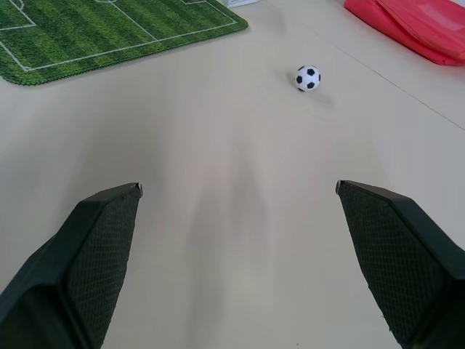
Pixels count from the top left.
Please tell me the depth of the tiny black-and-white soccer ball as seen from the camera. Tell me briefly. Somewhere near 263 millimetres.
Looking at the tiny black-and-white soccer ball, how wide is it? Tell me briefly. Best guess: 24 millimetres.
